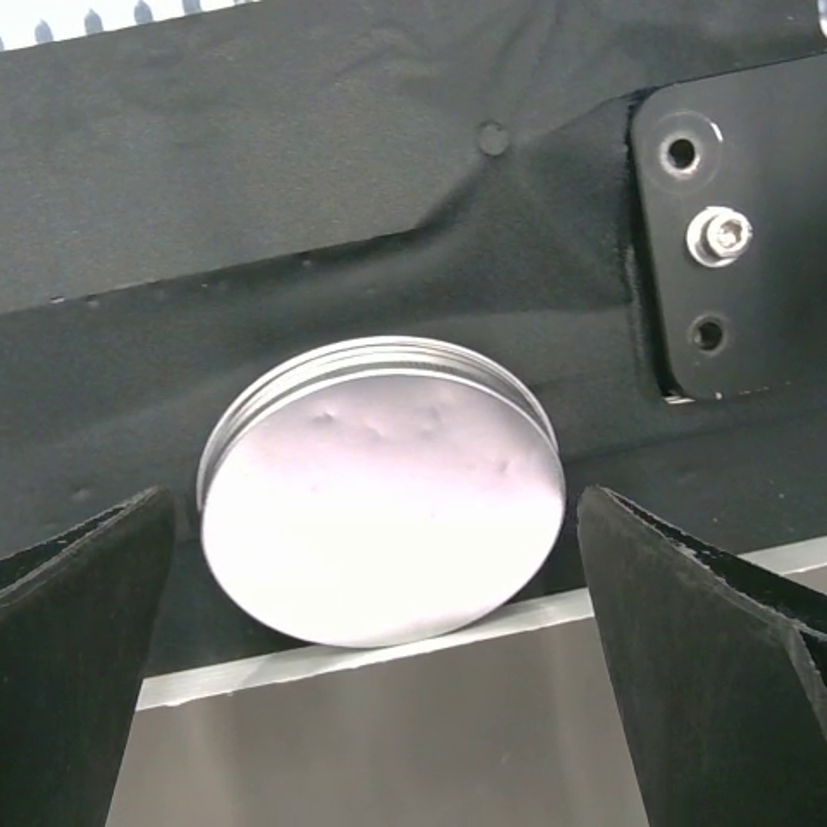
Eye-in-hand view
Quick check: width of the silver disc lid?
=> About 0.080 meters across.
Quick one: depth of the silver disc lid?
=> 0.148 meters or so.
